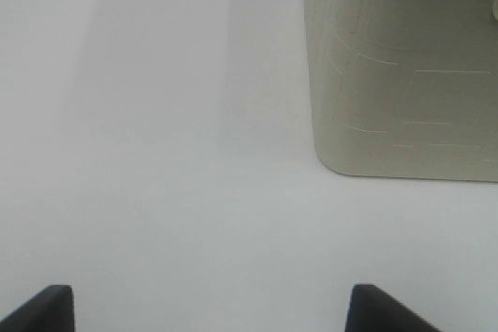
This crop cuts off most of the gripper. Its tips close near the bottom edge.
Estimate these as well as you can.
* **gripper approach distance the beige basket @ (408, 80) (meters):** 0.215
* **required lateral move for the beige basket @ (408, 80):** right
